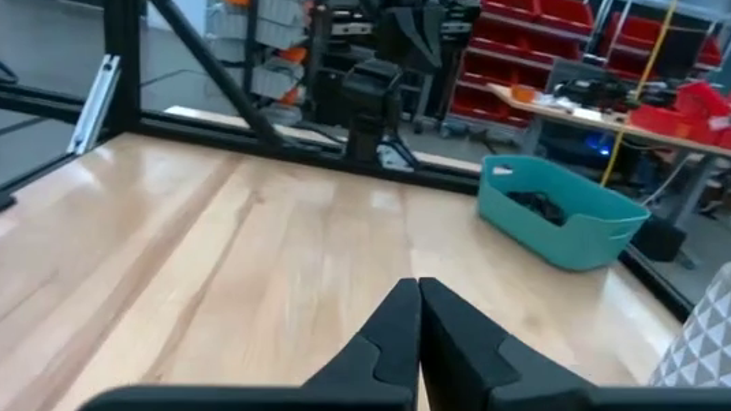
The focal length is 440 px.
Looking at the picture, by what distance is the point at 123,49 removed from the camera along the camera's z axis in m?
0.604

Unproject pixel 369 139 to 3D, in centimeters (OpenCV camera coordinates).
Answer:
(0.7, -9.8, 66.8)

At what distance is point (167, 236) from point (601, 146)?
3423mm

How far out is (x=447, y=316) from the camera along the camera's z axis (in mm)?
81

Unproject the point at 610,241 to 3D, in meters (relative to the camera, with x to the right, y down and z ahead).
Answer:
(0.283, 0.041, 0.501)

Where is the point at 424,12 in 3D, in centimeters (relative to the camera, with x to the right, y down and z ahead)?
(6.1, -19.8, 45.8)

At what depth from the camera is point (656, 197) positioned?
125.16 inches

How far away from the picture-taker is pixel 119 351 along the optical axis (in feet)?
0.940

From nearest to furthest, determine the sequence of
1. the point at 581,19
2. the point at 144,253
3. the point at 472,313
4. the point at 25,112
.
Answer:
the point at 472,313, the point at 144,253, the point at 25,112, the point at 581,19

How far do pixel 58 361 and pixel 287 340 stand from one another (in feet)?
0.471

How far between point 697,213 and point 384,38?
428.4 centimetres

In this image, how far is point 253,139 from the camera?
2.179 feet

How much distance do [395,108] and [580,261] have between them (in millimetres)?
328

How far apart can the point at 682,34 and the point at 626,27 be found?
2.405ft

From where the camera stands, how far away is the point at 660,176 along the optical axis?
3399 millimetres

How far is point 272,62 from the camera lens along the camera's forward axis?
2.802m

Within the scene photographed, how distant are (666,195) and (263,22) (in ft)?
9.794

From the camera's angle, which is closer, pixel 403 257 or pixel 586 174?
pixel 403 257

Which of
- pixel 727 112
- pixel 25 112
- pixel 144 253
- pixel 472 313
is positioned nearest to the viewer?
pixel 472 313

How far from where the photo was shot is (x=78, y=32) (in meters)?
4.645

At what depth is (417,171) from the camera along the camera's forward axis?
0.687m

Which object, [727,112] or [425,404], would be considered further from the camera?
[727,112]

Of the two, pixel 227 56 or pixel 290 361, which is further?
pixel 227 56
